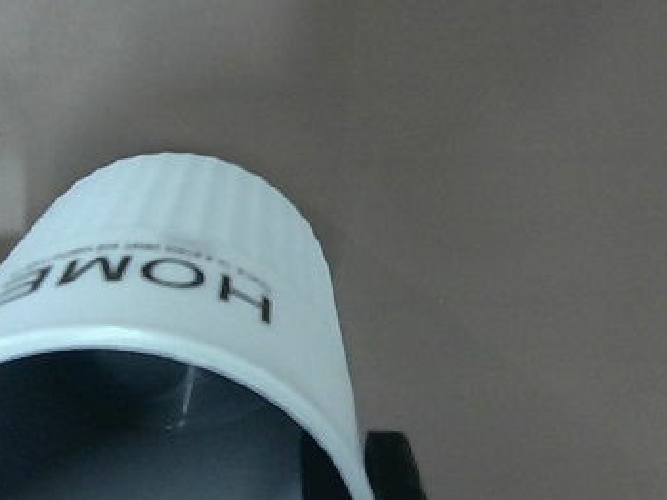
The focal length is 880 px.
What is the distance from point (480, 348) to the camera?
9.80 inches

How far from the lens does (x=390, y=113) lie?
21.5 cm

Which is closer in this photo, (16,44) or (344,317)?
(16,44)

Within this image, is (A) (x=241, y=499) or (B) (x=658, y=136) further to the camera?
(B) (x=658, y=136)

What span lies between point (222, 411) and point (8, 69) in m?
0.101

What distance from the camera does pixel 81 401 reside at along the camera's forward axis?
22.3 centimetres

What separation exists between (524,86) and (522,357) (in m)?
0.078

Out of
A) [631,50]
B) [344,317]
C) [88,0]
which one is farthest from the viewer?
[344,317]

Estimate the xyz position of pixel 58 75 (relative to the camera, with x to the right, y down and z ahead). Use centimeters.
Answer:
(-6.4, -4.1, 20.0)

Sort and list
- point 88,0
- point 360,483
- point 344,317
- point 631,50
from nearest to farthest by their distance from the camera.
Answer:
1. point 360,483
2. point 88,0
3. point 631,50
4. point 344,317

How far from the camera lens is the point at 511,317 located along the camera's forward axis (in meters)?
0.246

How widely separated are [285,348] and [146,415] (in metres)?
0.102

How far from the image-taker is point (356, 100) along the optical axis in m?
0.213

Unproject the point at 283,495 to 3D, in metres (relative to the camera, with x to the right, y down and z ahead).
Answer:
(-0.011, 0.054, 0.200)

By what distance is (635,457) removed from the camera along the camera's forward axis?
273 millimetres

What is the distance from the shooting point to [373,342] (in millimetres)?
244

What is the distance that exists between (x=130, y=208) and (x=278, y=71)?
5.6cm

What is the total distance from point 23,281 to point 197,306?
32 mm

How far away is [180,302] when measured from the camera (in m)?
0.139

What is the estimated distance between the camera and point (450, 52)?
21.0 cm

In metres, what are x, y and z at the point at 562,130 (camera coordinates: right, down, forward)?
(0.057, -0.030, 0.223)

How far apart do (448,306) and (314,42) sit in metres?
0.081

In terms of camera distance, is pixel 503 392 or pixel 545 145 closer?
pixel 545 145
